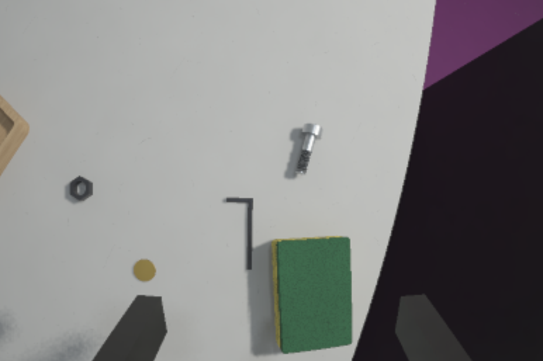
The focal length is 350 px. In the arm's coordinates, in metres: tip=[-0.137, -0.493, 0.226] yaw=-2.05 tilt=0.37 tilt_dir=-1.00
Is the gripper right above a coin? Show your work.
Coin: at (144, 270)
Going straight down, the gripper lands at: (240, 259)
Error right in the picture ≈ -0.086 m
Error up in the picture ≈ -0.010 m
Picture right, in the arm's axes = (cos(yaw), sin(yaw)) = (cos(-2.05), sin(-2.05)) = (-0.461, -0.887)
Picture up, in the arm's axes = (-sin(yaw), cos(yaw)) = (0.887, -0.461)
Move = error right · picture right + error up · picture up = -0.086 · (-0.461, -0.887) + (-0.010) · (0.887, -0.461) = (0.031, 0.081) m
Goal = tip + move = (-0.137, -0.493) + (0.031, 0.081) = (-0.106, -0.412) m
Distance to move = √(0.031² + 0.081²) = 0.087 m
Lined up (within 0.02 m)? 0.087 ≥ 0.02, so no
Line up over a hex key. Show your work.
Hex key: at (249, 224)
Going straight down, the gripper lands at: (240, 259)
Error right in the picture ≈ 0.008 m
Error up in the picture ≈ 0.032 m
Picture right, in the arm's axes = (cos(yaw), sin(yaw)) = (cos(-2.05), sin(-2.05)) = (-0.461, -0.887)
Picture up, in the arm's axes = (-sin(yaw), cos(yaw)) = (0.887, -0.461)
Move = error right · picture right + error up · picture up = 0.008 · (-0.461, -0.887) + 0.032 · (0.887, -0.461) = (0.025, -0.022) m
Goal = tip + move = (-0.137, -0.493) + (0.025, -0.022) = (-0.112, -0.515) m
Distance to move = √(0.025² + (-0.022)²) = 0.033 m
Lined up already (within 0.02 m)? 0.033 ≥ 0.02, so no
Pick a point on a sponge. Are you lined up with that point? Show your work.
Sponge: at (312, 292)
Going straight down, the gripper lands at: (240, 259)
Error right in the picture ≈ 0.059 m
Error up in the picture ≈ -0.026 m
Picture right, in the arm's axes = (cos(yaw), sin(yaw)) = (cos(-2.05), sin(-2.05)) = (-0.461, -0.887)
Picture up, in the arm's axes = (-sin(yaw), cos(yaw)) = (0.887, -0.461)
Move = error right · picture right + error up · picture up = 0.059 · (-0.461, -0.887) + (-0.026) · (0.887, -0.461) = (-0.050, -0.040) m
Goal = tip + move = (-0.137, -0.493) + (-0.050, -0.040) = (-0.187, -0.533) m
Distance to move = √((-0.050)² + (-0.040)²) = 0.064 m
Lined up (within 0.02 m)? 0.064 ≥ 0.02, so no
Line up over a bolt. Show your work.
Bolt: at (308, 145)
Going straight down, the gripper lands at: (240, 259)
Error right in the picture ≈ 0.059 m
Error up in the picture ≈ 0.103 m
Picture right, in the arm's axes = (cos(yaw), sin(yaw)) = (cos(-2.05), sin(-2.05)) = (-0.461, -0.887)
Picture up, in the arm's axes = (-sin(yaw), cos(yaw)) = (0.887, -0.461)
Move = error right · picture right + error up · picture up = 0.059 · (-0.461, -0.887) + 0.103 · (0.887, -0.461) = (0.064, -0.100) m
Goal = tip + move = (-0.137, -0.493) + (0.064, -0.100) = (-0.073, -0.593) m
Distance to move = √(0.064² + (-0.100)²) = 0.119 m
Lined up already (within 0.02 m)? 0.119 ≥ 0.02, so no
